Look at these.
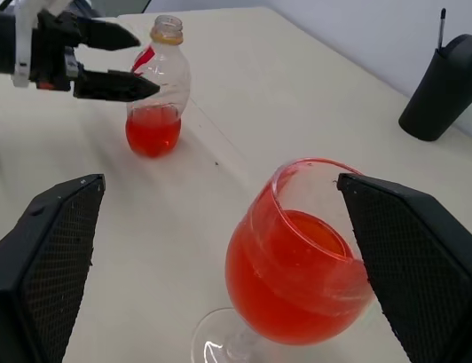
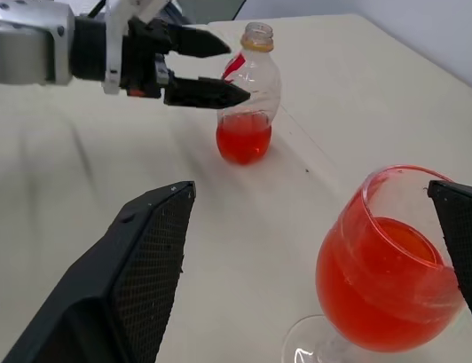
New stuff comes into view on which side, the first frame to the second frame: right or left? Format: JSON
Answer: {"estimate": "left"}
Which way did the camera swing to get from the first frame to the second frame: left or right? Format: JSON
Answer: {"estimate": "left"}
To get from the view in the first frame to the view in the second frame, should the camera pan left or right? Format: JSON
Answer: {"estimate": "left"}
